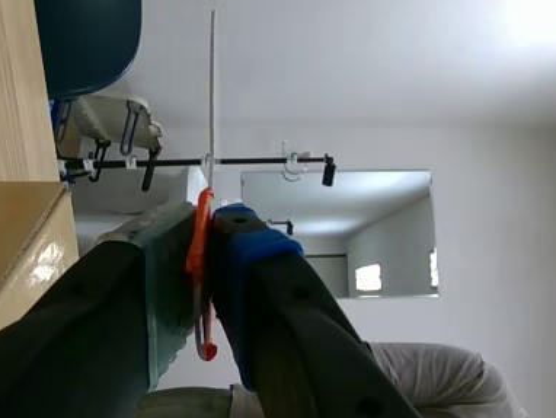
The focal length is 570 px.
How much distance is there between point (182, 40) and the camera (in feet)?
6.108

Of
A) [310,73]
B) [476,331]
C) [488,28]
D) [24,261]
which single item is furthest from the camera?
[476,331]

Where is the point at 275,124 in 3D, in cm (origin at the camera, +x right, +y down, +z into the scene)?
(-1.1, -38.6, 261.0)

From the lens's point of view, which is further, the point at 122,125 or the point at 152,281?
the point at 122,125

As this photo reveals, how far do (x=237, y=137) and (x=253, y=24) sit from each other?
91.7 centimetres

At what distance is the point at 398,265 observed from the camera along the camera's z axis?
2918 mm

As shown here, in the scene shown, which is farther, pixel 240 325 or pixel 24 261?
pixel 24 261

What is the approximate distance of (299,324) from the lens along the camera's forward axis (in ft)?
0.269

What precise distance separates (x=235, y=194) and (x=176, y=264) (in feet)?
8.340

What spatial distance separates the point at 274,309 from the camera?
88 millimetres

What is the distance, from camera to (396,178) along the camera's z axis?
2683 mm

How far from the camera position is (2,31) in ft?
1.398

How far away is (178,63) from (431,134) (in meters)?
1.271

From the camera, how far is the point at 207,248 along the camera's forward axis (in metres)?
0.116

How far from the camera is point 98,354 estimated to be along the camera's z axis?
83 millimetres

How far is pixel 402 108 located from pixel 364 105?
174 mm

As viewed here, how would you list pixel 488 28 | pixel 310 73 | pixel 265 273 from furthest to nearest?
pixel 310 73 → pixel 488 28 → pixel 265 273

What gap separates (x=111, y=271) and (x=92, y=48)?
1.694 ft

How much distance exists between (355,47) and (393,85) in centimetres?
35.3

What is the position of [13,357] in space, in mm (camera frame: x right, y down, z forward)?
(-33, 18, 69)

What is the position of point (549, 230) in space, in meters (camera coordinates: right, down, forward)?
(1.238, 0.100, 2.628)

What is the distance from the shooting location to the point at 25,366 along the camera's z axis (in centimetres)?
6.7

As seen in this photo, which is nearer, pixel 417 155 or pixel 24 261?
pixel 24 261
